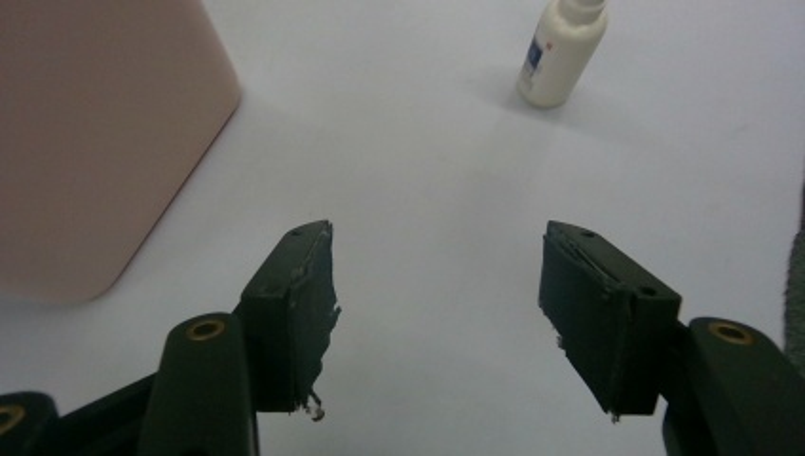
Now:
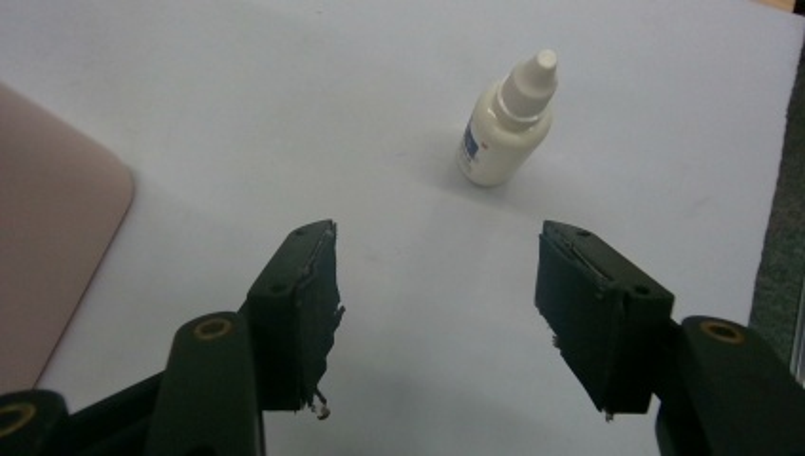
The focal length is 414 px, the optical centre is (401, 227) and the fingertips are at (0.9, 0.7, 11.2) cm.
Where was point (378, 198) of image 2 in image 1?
[448, 113]
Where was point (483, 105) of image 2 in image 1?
[550, 6]
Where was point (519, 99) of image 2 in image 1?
out of view
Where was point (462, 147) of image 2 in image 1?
[524, 67]
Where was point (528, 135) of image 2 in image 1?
[591, 28]
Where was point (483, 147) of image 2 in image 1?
[547, 48]
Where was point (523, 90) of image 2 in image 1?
out of view
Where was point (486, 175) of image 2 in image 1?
[546, 91]
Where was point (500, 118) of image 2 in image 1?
[566, 10]
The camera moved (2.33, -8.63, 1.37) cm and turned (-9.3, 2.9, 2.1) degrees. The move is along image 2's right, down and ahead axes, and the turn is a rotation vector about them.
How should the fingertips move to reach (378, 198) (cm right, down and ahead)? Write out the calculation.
Same point in image 1: (448, 113)
Lens distortion: small
With the camera's turn undone = (448, 113) rotated by (9.3, -2.9, -2.1) degrees = (423, 36)
Shift in y = 36 - 198 = -162 px
Pixels from centre = 36 - 227 = -191 px
Depth = (focal length · move down - pixels from centre · move ahead) / shift = (414 · (-8.63) - (-191) · 1.37) / (-162) = (-3572.82 - (-261.67)) / (-162) = -3311.15 / (-162) = 20.4 cm
Right of the camera = (x - centre x) · depth / focal length = (378 - 401) · 20.4 / 414 = -1.1 cm
Down from the camera = (y - centre y) · depth / focal length = (198 - 227) · 20.4 / 414 = -1.4 cm
From the fingertips = (right, down, depth) - fingertips = (-1.1, -1.4, 20.4) - (0.9, 0.7, 11.2) = (-2.0, -2.1, 9.2) cm
Would the fingertips close on that exact spot? no
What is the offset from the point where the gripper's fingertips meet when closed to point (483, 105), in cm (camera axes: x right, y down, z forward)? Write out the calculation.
Same point in image 1: (550, 6)
Lens distortion: small
With the camera's turn undone = (550, 6) rotated by (9.3, -2.9, -2.1) degrees = (531, -90)
Shift in y = -90 - 105 = -195 px
Pixels from centre = -90 - 227 = -317 px
Depth = (focal length · move down - pixels from centre · move ahead) / shift = (414 · (-8.63) - (-317) · 1.37) / (-195) = (-3572.82 - (-434.29)) / (-195) = -3138.53 / (-195) = 16.1 cm
Right of the camera = (x - centre x) · depth / focal length = (483 - 401) · 16.1 / 414 = 3.2 cm
Down from the camera = (y - centre y) · depth / focal length = (105 - 227) · 16.1 / 414 = -4.7 cm
From the fingertips = (right, down, depth) - fingertips = (3.2, -4.7, 16.1) - (0.9, 0.7, 11.2) = (2.3, -5.4, 4.9) cm
Would the fingertips close on that exact spot? no
